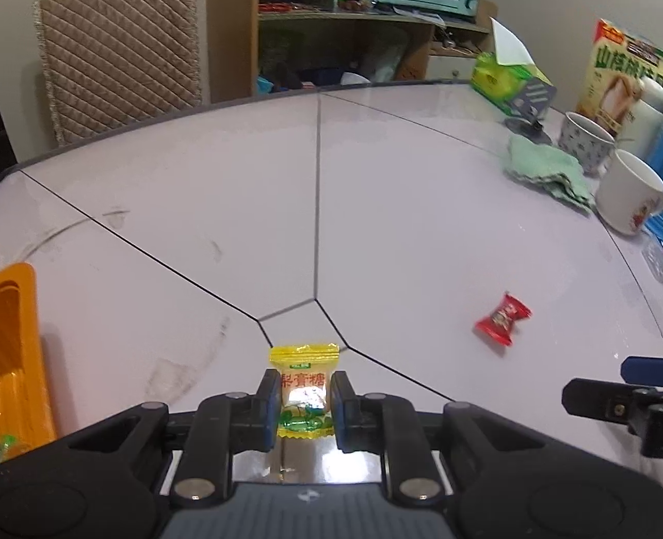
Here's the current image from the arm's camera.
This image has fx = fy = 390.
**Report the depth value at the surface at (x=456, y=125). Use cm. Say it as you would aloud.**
Fifty-two centimetres.

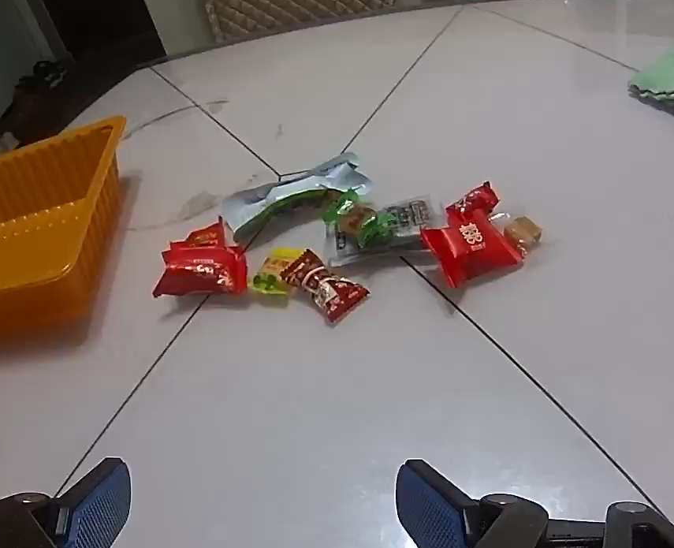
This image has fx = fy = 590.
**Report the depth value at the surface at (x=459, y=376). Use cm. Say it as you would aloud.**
Thirty-four centimetres.

